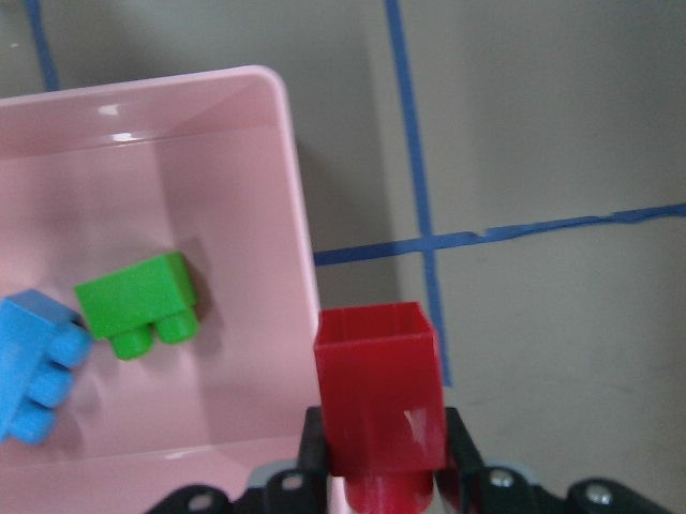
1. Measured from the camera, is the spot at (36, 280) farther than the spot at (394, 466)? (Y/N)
Y
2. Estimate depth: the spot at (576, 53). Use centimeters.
33 cm
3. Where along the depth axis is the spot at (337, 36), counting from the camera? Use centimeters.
33 cm
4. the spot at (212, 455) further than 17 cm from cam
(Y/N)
Y
